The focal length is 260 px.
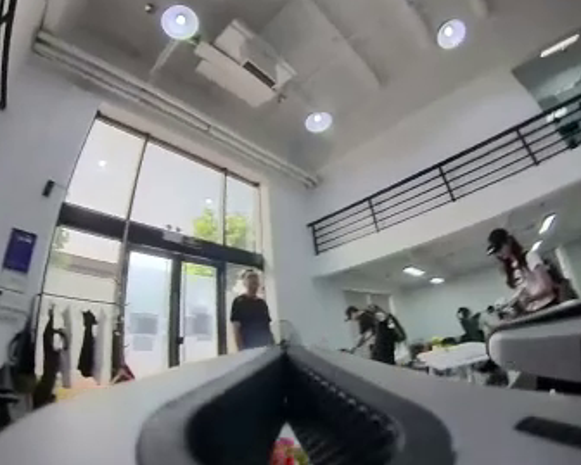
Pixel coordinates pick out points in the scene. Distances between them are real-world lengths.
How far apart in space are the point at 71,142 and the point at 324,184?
4747mm

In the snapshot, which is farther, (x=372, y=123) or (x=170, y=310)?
(x=372, y=123)

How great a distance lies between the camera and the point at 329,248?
537.2cm

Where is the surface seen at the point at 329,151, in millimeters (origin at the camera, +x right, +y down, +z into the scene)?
(899, -1863, 5799)

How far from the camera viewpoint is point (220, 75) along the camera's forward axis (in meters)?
3.606

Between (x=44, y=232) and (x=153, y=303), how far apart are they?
5.215 feet

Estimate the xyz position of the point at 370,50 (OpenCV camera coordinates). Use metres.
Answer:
(1.541, -3.410, 4.208)

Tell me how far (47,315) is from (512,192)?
585.2 centimetres

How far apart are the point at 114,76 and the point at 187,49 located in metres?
1.338

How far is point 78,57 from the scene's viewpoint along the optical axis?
253.8 cm

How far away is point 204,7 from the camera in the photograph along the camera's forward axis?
3.152 meters

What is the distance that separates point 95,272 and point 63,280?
404 millimetres

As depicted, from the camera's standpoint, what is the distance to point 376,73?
4648 millimetres

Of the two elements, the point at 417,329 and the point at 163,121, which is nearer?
the point at 163,121

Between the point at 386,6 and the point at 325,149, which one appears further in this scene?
the point at 325,149

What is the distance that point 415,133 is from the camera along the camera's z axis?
14.517ft

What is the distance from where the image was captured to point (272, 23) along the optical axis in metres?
3.592

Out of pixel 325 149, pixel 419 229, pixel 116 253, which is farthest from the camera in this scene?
pixel 325 149

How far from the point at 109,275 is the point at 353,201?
14.216ft

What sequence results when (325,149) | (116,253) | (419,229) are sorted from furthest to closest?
1. (325,149)
2. (419,229)
3. (116,253)

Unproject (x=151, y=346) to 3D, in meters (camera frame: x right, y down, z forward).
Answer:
(-1.747, 1.463, 2.933)

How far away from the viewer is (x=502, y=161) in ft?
10.966

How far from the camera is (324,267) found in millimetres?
5177
